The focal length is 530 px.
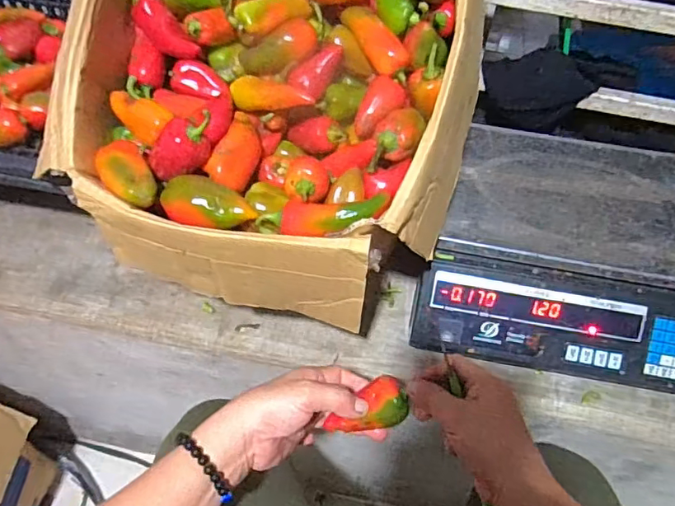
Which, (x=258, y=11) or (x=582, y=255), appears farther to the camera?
(x=582, y=255)

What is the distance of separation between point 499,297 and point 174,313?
38.0cm

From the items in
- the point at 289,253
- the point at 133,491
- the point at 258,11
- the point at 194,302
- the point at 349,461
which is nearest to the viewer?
the point at 133,491

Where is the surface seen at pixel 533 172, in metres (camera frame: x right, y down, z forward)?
(0.251, -0.103, 0.657)

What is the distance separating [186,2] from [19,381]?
63.8 cm

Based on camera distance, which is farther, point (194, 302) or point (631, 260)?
point (194, 302)

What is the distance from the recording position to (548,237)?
1.908 ft

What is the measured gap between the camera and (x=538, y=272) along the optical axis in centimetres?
57.8

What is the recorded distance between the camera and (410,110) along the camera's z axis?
0.484 m

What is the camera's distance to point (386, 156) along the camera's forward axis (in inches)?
18.68

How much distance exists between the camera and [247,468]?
1.300 ft

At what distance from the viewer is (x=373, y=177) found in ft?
1.577

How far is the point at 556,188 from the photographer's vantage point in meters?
0.637

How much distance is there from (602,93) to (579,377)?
1.310 ft

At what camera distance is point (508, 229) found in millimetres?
586

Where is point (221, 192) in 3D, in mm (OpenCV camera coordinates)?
(-95, -50, 437)

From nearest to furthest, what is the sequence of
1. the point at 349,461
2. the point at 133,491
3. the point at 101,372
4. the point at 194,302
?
the point at 133,491 → the point at 194,302 → the point at 101,372 → the point at 349,461

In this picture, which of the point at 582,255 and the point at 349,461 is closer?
the point at 582,255

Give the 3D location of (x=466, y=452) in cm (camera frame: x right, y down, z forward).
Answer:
(9.1, 14.1, 36.8)

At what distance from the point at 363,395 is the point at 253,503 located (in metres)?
0.146

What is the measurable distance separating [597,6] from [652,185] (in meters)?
0.232

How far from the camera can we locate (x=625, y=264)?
1.851 feet

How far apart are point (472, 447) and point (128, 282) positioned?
47.0 centimetres
